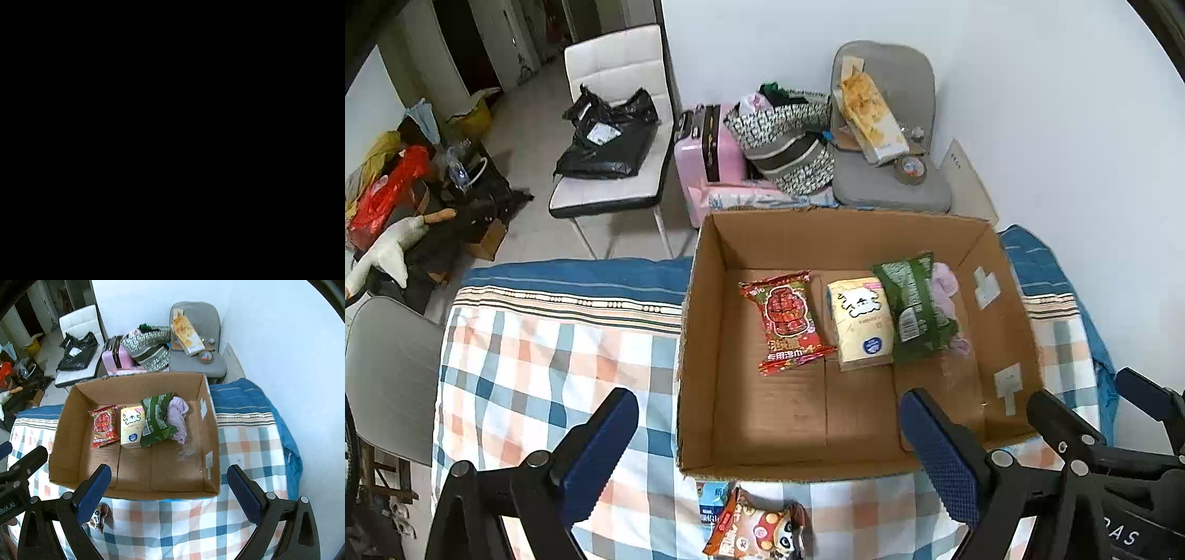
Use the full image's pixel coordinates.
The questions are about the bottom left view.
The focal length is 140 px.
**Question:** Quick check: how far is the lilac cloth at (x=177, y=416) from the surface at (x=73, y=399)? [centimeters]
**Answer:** Straight line: 27.4 centimeters.

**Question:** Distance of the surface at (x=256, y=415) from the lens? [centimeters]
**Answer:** 35.2 centimeters from the camera.

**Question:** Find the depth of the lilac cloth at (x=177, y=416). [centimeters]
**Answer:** 31.7 centimeters.

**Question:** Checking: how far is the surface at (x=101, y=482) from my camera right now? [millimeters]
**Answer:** Estimated at 84 millimeters.

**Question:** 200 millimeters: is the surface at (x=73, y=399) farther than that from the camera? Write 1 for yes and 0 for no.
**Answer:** 1

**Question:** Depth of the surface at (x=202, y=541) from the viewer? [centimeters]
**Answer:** I'd estimate 23.9 centimeters.

